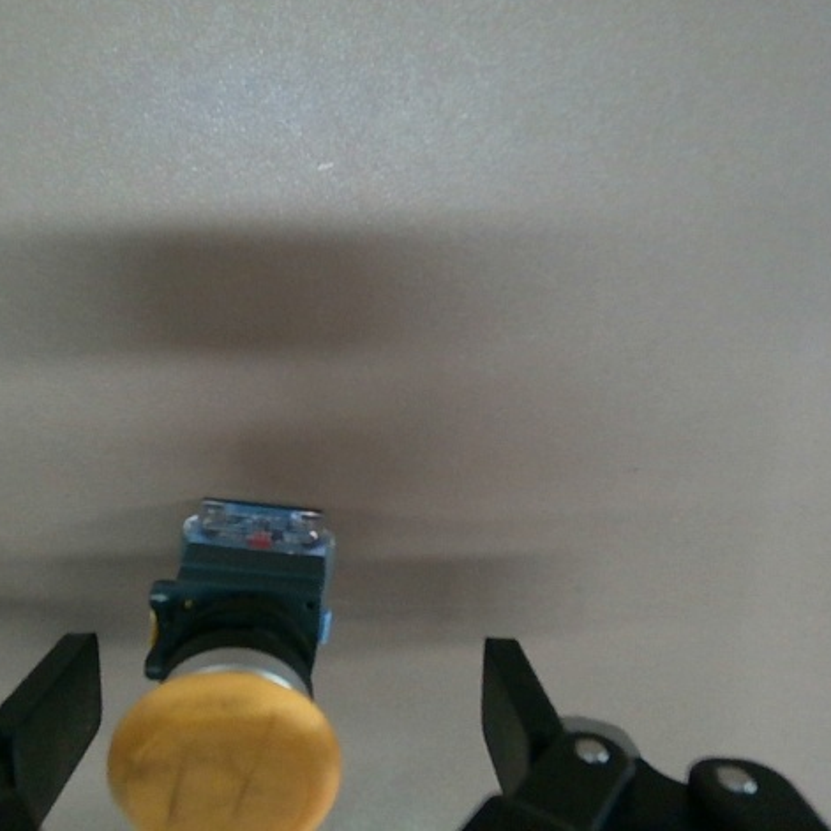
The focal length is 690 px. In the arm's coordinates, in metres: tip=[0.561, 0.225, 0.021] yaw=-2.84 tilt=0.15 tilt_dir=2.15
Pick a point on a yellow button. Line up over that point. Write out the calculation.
Yellow button: pixel (219, 750)
Going straight down, the gripper lands at: (299, 601)
Gap right in the image ≈ -0.012 m
Gap up in the image ≈ 0.018 m, ignoring height (the point only appears below the landing spot because of the viewpoint)
Image right, in the arm's axes = (cos(yaw), sin(yaw)) = (cos(-2.84), sin(-2.84)) = (-0.955, -0.297)
Image up, in the arm's axes = (-sin(yaw), cos(yaw)) = (0.297, -0.955)
Move = gap right · image right + gap up · image up = -0.012 · (-0.955, -0.297) + 0.018 · (0.297, -0.955) = (0.017, -0.014) m
Target = tip + move = (0.561, 0.225) + (0.017, -0.014) = (0.578, 0.211) m
Distance to move = √(0.017² + (-0.014)²) = 0.022 m
Lined up to begin with (within 0.02 m)? 0.022 ≥ 0.02, so no
